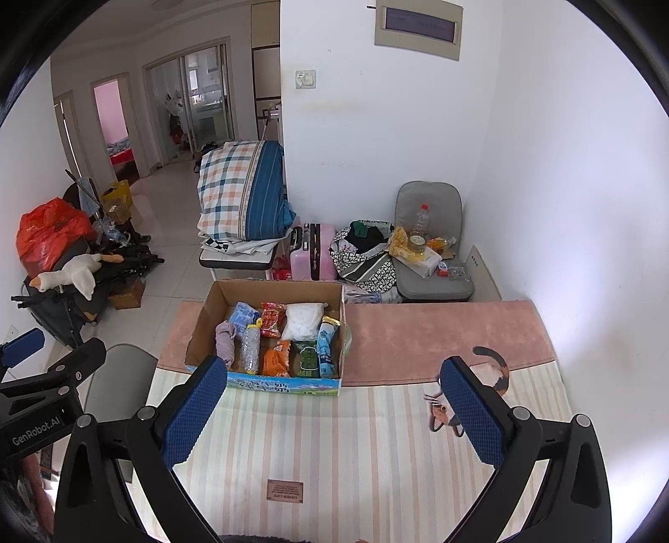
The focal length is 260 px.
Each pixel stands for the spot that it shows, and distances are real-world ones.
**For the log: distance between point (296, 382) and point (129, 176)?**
486.0 cm

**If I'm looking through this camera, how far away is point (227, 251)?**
118.8 cm

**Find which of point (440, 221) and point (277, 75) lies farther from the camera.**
Point (277, 75)

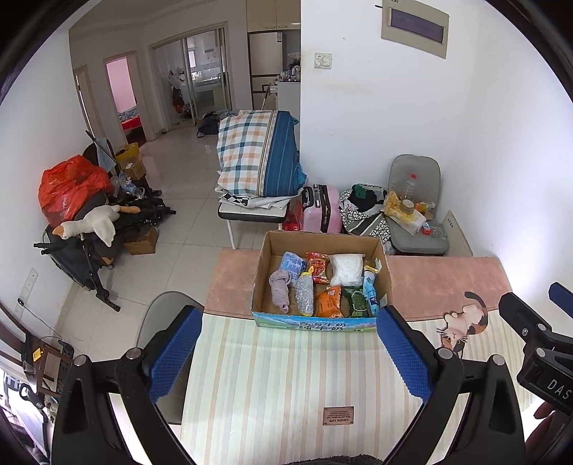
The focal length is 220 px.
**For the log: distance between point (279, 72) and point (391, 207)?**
289.1 cm

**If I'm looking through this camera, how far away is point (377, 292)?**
55.0 cm

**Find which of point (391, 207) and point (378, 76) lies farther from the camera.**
Point (391, 207)

